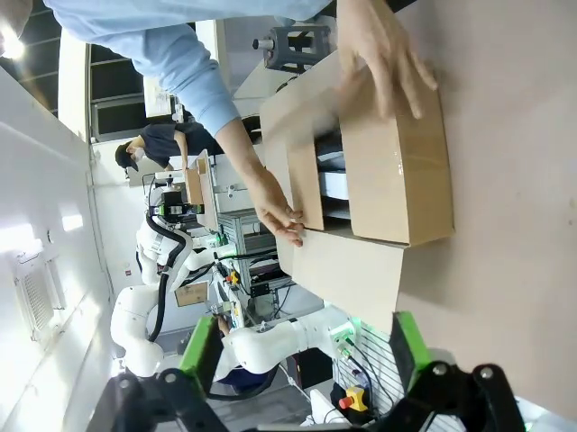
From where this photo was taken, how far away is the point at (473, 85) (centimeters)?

~36.1 cm

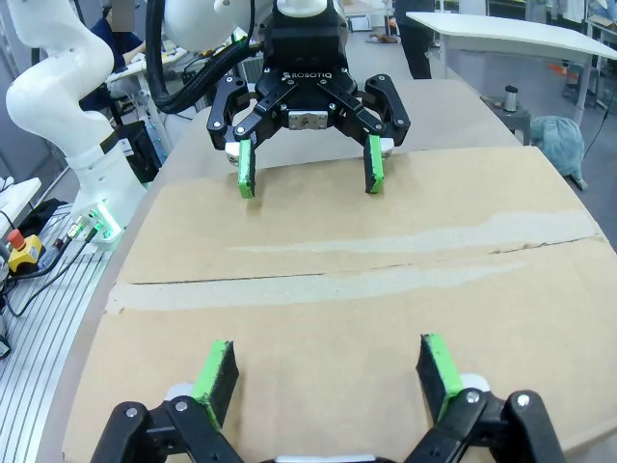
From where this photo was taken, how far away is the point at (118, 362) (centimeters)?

~18.8 cm

